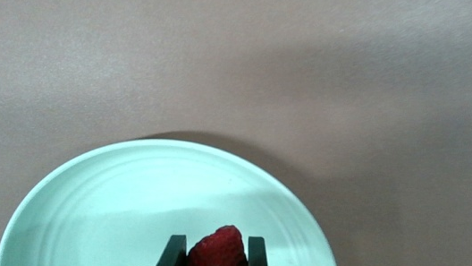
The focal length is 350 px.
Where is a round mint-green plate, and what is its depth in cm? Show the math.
Position in the image: (98, 219)
Opposite edges: (4, 235), (306, 210)
Size in the image = √((306 - 4)² + (235 - 210)²) = 303 px
Actual size ≈ 16.8 cm
Depth = focal length · actual size / size in the image = 350 · 16.8 / 303 = 19.4 cm
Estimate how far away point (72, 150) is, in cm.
20.7
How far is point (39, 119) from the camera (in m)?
0.204
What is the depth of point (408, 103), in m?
0.199
